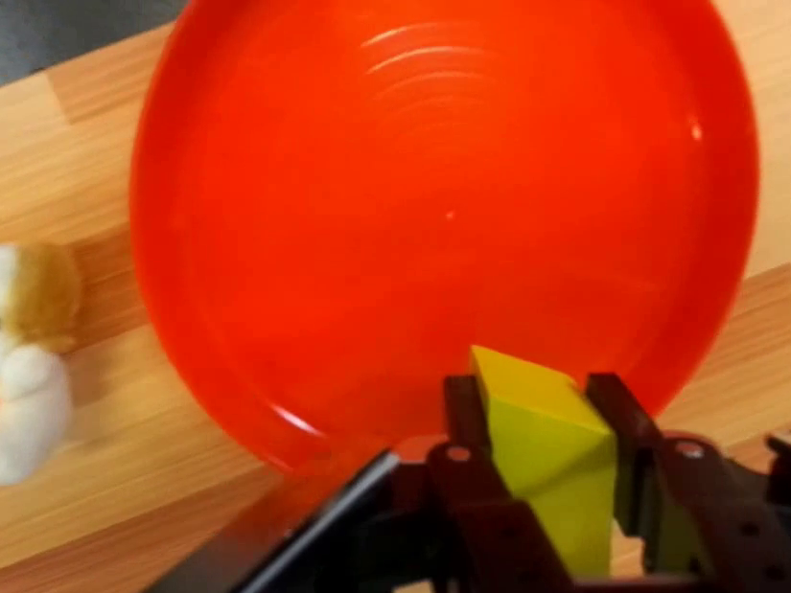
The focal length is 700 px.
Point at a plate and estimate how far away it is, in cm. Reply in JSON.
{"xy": [441, 212], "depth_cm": 21.9}
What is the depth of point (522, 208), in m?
0.222
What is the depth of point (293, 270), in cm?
21.8
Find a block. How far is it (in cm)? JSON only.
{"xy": [546, 451], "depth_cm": 14.9}
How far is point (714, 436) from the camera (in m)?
0.258
